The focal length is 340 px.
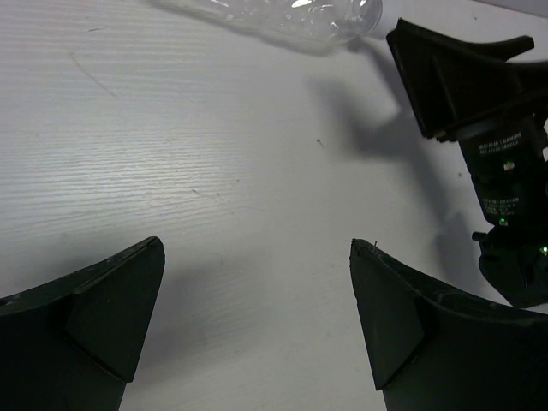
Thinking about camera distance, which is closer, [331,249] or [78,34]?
[78,34]

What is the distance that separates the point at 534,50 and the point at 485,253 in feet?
1.208

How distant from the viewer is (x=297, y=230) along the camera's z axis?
0.298m

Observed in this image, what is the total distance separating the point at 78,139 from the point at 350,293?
0.865 feet

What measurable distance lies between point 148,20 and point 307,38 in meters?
0.141

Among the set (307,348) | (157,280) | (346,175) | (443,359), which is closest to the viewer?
(443,359)

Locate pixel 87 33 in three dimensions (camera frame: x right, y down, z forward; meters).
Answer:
(-0.123, -0.119, 0.227)

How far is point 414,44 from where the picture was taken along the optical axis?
0.235 m

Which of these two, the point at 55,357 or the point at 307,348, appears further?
the point at 307,348

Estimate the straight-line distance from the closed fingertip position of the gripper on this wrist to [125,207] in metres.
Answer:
0.129

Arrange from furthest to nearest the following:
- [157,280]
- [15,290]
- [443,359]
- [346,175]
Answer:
1. [346,175]
2. [15,290]
3. [157,280]
4. [443,359]

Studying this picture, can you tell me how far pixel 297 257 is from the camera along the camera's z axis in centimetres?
29.8

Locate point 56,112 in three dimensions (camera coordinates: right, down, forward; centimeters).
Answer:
(-13.8, -6.3, 21.8)

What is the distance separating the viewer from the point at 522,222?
0.293m

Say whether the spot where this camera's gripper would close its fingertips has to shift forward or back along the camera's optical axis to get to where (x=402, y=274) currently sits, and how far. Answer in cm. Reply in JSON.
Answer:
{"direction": "back", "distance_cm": 5.0}

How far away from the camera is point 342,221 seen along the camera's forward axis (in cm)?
32.2

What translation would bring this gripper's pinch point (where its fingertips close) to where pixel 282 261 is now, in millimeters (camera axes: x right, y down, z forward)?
(18, 29, 142)

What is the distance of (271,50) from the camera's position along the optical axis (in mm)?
290

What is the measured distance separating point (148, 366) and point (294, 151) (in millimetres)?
207

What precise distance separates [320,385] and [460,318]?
28.1 centimetres

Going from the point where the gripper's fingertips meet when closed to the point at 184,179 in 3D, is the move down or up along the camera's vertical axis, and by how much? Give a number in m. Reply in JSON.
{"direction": "up", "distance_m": 0.039}

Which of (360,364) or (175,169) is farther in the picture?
(360,364)

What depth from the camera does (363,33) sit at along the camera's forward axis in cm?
33.8

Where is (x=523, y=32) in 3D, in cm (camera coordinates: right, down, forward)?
(36.5, -25.0, 47.4)

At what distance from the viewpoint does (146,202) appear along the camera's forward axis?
242mm

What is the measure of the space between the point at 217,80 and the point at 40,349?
0.238 metres

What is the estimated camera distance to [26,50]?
0.691 ft
